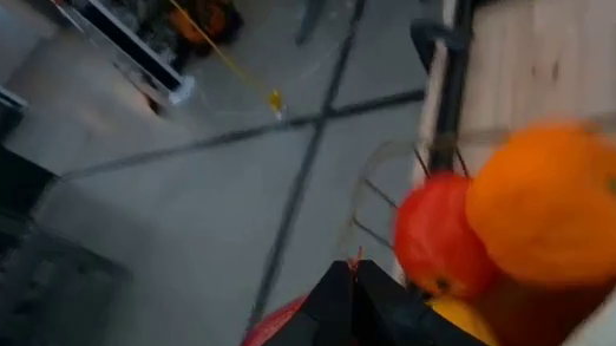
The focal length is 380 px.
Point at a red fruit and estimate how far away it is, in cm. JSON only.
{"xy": [438, 240], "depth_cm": 20.3}
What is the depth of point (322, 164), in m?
1.780
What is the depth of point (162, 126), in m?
3.092
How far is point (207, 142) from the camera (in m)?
2.546
